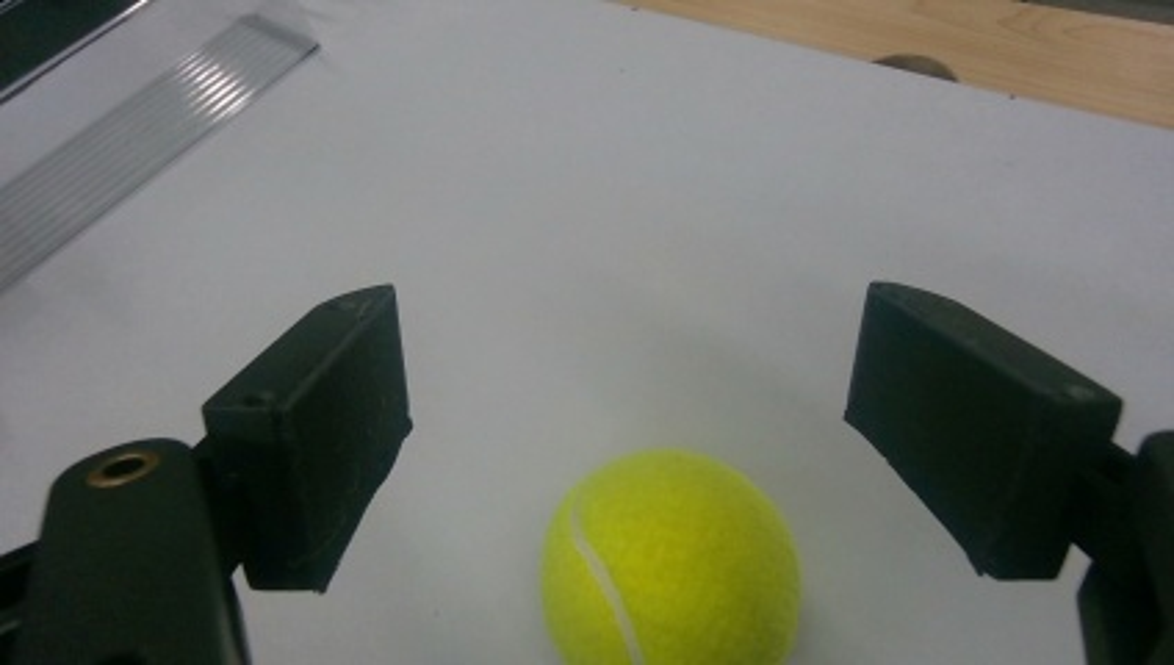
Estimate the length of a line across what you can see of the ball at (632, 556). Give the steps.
Actual size ≈ 6.2 cm
Opposite edges: (541, 556), (796, 556)
Size in the image = 796 − 541 = 255 px
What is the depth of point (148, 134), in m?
0.380
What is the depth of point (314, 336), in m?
0.081
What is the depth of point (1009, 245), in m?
0.226
